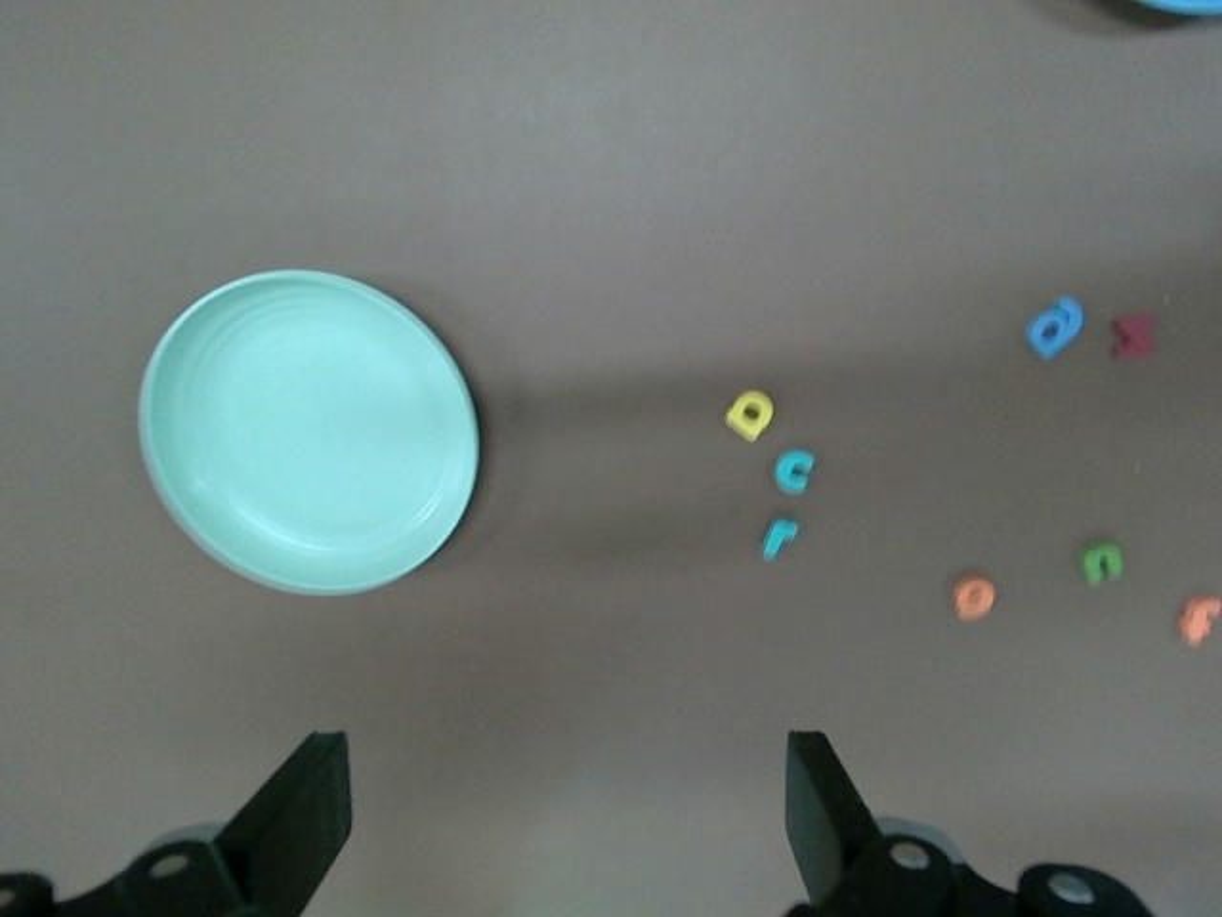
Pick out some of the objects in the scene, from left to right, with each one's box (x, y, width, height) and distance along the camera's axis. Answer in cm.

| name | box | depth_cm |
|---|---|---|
| blue plate | [139, 271, 340, 323] | 45.9 |
| yellow letter | [726, 392, 47, 49] | 46.6 |
| blue letter | [764, 518, 36, 44] | 48.5 |
| blue letter | [773, 449, 42, 46] | 47.5 |
| blue letter | [1027, 296, 58, 65] | 45.2 |

